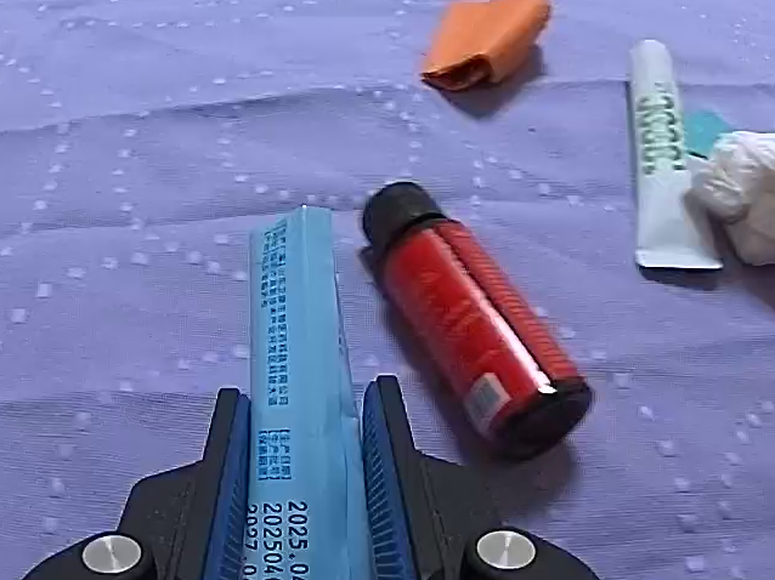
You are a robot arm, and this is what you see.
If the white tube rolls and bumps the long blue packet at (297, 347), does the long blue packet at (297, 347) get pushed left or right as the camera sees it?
left

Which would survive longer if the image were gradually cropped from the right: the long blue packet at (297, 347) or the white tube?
the long blue packet

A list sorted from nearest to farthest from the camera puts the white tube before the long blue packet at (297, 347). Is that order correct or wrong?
wrong

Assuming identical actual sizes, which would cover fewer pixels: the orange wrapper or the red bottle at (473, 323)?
the orange wrapper

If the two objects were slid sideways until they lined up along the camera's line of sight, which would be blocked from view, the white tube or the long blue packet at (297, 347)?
the white tube

